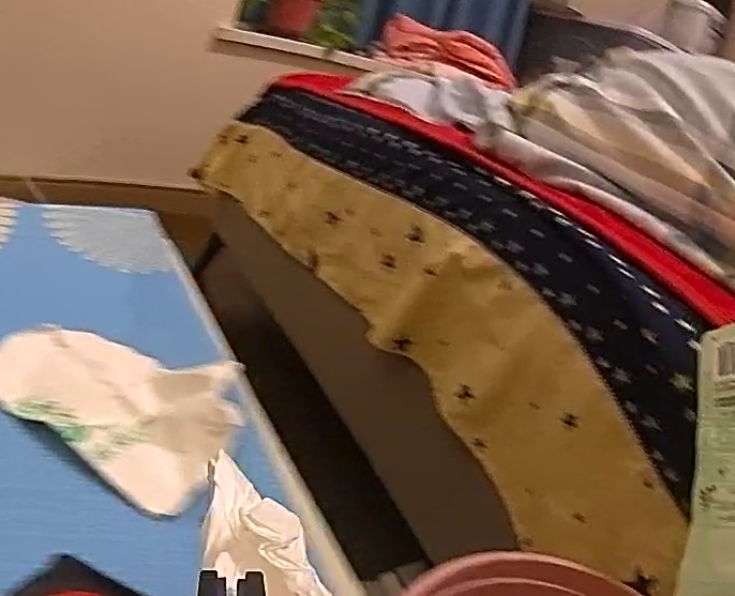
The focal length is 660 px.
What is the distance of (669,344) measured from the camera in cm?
38.5

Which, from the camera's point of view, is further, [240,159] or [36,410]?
[240,159]

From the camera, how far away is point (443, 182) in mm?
639

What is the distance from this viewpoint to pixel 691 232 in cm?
52.6

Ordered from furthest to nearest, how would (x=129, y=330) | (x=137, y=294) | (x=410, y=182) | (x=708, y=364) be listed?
(x=410, y=182)
(x=137, y=294)
(x=129, y=330)
(x=708, y=364)

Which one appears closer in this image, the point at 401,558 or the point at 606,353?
the point at 606,353

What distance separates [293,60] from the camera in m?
1.599

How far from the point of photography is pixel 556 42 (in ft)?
7.863

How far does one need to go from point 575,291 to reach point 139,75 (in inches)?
50.44

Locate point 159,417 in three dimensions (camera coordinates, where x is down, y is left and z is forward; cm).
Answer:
(5.7, 9.9, 30.1)

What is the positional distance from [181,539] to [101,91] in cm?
140.1

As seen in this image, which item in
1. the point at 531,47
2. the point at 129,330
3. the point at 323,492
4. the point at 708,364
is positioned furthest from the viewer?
the point at 531,47

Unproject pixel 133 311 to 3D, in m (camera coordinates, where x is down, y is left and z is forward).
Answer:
(0.006, 0.149, 0.406)

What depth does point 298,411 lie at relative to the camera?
3.307 ft

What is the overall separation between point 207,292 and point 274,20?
0.926m

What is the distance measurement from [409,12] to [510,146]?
72.68 inches

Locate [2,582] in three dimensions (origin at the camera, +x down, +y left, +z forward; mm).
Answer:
(101, 131, 196)

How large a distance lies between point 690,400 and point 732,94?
35.1 cm

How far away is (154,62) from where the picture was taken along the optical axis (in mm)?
1439

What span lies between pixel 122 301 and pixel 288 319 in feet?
1.623

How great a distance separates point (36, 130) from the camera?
1364 mm

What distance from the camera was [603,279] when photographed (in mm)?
450
